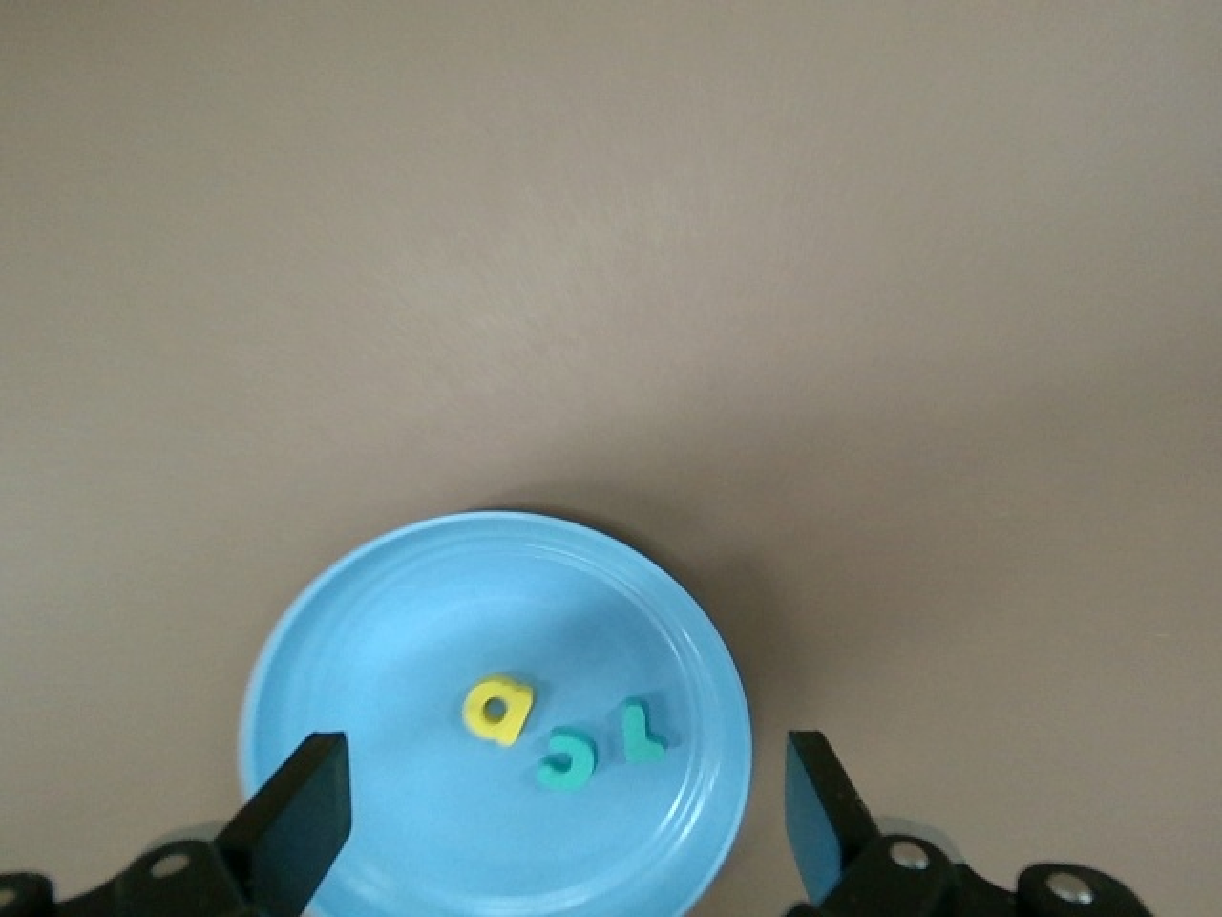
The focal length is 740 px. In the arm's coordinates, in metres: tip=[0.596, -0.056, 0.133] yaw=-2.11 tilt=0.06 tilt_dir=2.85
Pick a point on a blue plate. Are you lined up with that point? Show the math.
Blue plate: at (382, 631)
Spot straight below the gripper: (586, 577)
Offset right in the image ≈ -0.083 m
Offset up in the image ≈ -0.022 m
Image right, in the arm's axes = (cos(yaw), sin(yaw)) = (cos(-2.11), sin(-2.11)) = (-0.513, -0.858)
Image up, in the arm's axes = (-sin(yaw), cos(yaw)) = (0.858, -0.513)
Move = offset right × image right + offset up × image up = -0.083 × (-0.513, -0.858) + (-0.022) × (0.858, -0.513) = (0.024, 0.083) m
Target = tip + move = (0.596, -0.056) + (0.024, 0.083) = (0.620, 0.027) m
Distance to move = √(0.024² + 0.083²) = 0.086 m
Lined up (within 0.02 m)? 0.086 ≥ 0.02, so no
